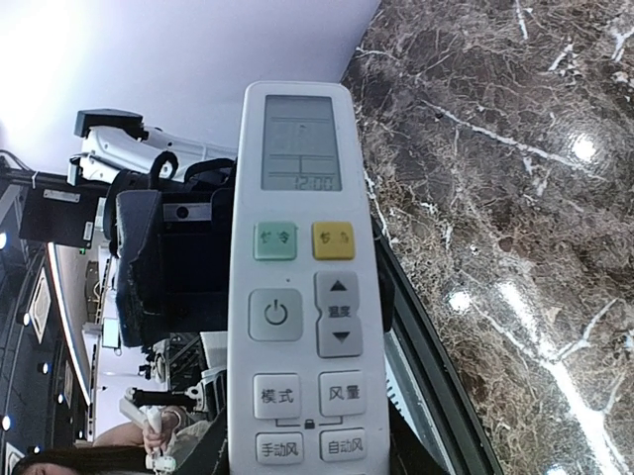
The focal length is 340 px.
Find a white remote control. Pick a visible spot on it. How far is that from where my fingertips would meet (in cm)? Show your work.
Where the fingertips would meet: pixel (309, 410), depth ≈ 9.4 cm
White remote control: pixel (307, 405), depth ≈ 6.7 cm
Forward = object depth − fingertip depth = 6.7 − 9.4 = -2.7 cm
Right of the fingertips ≈ 0.0 cm
Down from the fingertips ≈ -1.6 cm
Total distance = √(forward² + right² + down²) = √((-2.7)² + 0.0² + (-1.6)²) = 3.1 cm
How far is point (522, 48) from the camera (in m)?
0.281
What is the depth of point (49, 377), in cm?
372.5
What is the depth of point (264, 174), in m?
0.085
